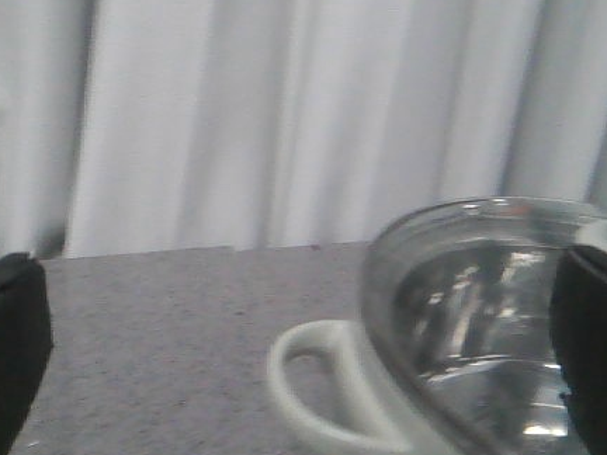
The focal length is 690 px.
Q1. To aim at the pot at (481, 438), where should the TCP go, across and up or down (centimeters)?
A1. right 5.6 cm, down 8.9 cm

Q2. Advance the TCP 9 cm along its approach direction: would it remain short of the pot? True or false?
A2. false

